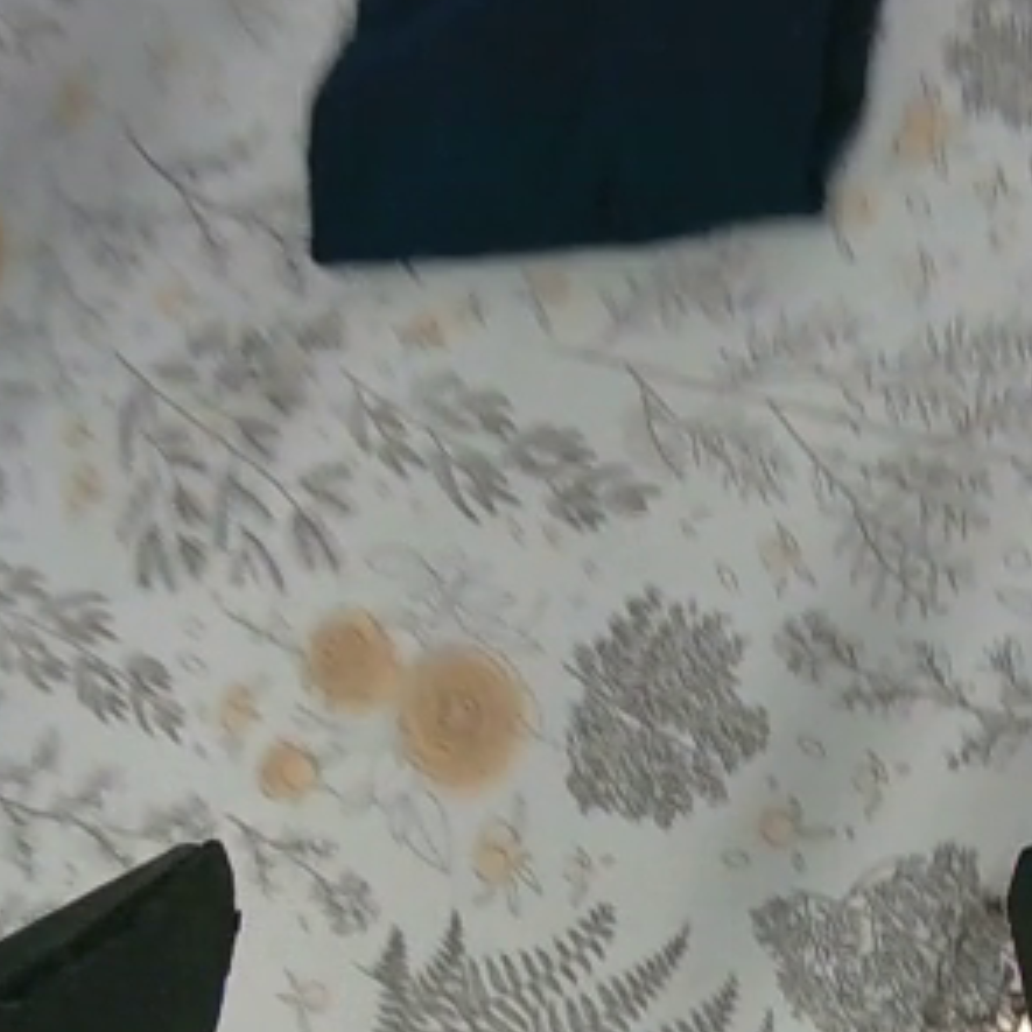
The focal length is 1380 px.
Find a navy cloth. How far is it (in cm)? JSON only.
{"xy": [606, 47], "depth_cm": 36.1}
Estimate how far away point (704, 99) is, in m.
0.353
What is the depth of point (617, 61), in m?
0.360
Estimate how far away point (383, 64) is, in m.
0.388
